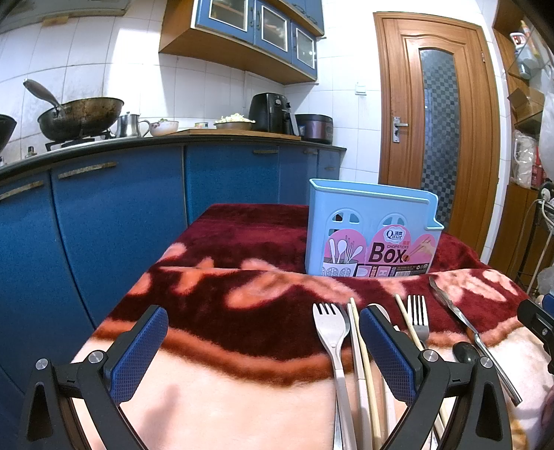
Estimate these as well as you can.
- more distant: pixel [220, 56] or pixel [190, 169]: Pixel [220, 56].
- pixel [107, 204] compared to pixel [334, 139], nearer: Pixel [107, 204].
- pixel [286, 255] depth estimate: 0.34 metres.
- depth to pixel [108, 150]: 0.42 metres.
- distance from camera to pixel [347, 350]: 0.16 metres.
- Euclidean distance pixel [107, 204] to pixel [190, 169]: 0.27 metres.
